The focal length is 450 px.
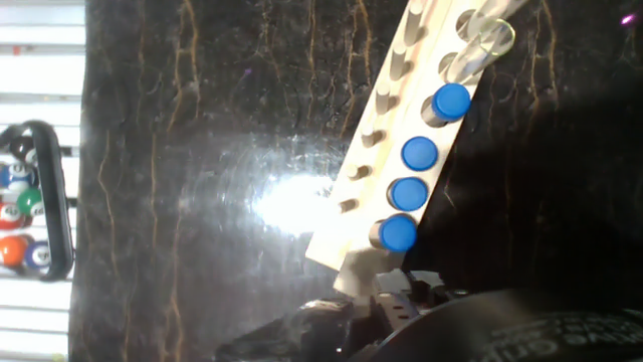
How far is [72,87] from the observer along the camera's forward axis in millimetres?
395

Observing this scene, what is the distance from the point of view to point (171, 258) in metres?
0.39

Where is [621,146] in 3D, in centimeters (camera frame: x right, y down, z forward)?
(23.2, -3.0, 36.2)

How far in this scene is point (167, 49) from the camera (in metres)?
0.39

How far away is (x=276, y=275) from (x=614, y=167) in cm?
28.4

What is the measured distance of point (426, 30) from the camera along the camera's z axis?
13.68 inches

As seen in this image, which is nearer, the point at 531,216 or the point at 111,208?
the point at 531,216

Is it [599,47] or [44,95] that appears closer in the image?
[599,47]

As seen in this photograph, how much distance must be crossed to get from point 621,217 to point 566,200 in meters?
0.04

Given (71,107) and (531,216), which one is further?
(71,107)

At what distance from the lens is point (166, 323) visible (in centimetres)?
38.3

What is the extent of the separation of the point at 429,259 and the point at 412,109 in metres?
0.14

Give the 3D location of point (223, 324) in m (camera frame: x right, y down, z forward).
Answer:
(-0.087, 0.117, 0.380)

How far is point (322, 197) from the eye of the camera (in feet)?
1.24

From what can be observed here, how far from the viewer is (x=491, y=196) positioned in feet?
1.21

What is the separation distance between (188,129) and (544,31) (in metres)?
0.30

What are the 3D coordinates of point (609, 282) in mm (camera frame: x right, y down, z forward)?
(222, 77, 360)

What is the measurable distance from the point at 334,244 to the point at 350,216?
0.091 ft

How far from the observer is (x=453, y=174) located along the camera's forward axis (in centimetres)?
37.0

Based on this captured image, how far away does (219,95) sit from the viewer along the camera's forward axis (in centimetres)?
38.5

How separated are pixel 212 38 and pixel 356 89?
0.13 metres
